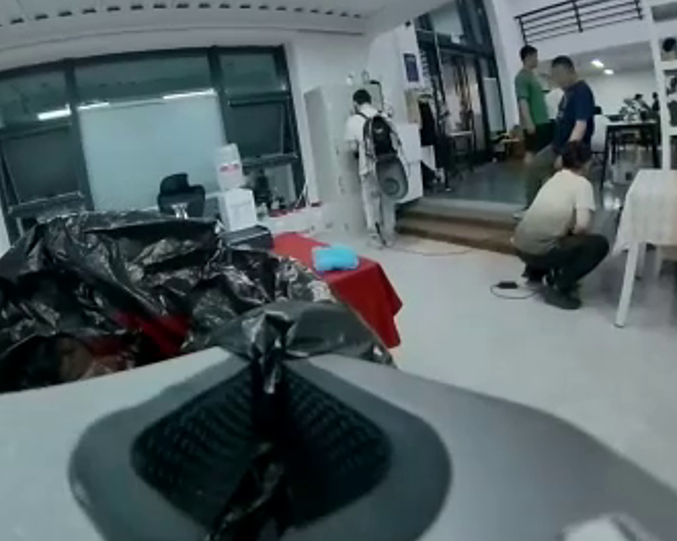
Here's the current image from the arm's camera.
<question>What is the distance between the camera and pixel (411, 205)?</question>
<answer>about 3.92 m</answer>
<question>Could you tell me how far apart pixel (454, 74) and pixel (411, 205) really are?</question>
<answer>about 2.99 m</answer>
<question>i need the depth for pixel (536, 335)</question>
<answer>about 1.72 m</answer>
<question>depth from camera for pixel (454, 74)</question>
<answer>about 4.83 m</answer>
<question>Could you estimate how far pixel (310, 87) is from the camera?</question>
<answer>about 3.26 m</answer>
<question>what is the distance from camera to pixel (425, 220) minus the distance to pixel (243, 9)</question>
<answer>about 1.20 m</answer>
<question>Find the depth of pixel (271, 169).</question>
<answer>about 3.64 m</answer>
